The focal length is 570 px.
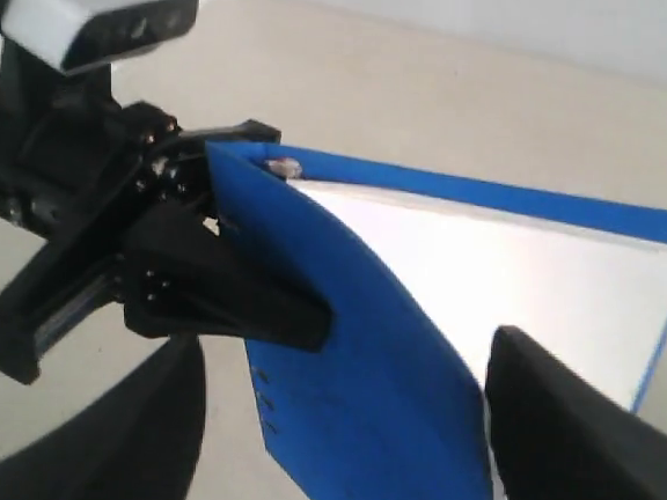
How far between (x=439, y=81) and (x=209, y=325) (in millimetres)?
565

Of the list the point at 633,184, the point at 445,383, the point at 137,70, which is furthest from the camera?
the point at 137,70

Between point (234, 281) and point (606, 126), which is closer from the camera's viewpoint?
point (234, 281)

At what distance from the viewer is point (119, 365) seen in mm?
542

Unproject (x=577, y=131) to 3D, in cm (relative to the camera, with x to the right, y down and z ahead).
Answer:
(23.8, -11.6, 55.2)

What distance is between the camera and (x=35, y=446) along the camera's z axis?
0.08m

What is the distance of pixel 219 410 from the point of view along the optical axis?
47.6 cm

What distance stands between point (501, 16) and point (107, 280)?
61.1cm

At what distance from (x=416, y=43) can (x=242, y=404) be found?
0.53 metres

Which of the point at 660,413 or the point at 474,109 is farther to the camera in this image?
the point at 474,109

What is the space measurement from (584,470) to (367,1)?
2.776 feet

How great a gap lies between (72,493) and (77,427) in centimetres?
1.8

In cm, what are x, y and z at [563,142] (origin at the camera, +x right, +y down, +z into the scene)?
(22.3, -10.4, 54.8)

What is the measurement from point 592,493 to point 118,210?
182 millimetres

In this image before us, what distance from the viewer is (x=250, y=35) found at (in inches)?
37.10

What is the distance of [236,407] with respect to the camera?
1.543ft

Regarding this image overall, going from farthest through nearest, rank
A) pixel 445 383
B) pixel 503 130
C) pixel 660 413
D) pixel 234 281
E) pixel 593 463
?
pixel 503 130 > pixel 660 413 > pixel 234 281 > pixel 445 383 > pixel 593 463

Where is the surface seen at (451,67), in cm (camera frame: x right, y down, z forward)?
(14.6, -22.6, 69.5)

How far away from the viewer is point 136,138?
225 millimetres

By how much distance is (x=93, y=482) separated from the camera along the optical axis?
69 millimetres

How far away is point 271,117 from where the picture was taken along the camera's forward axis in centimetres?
75.0

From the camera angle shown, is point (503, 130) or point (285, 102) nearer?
point (503, 130)

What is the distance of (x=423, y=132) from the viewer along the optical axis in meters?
0.63
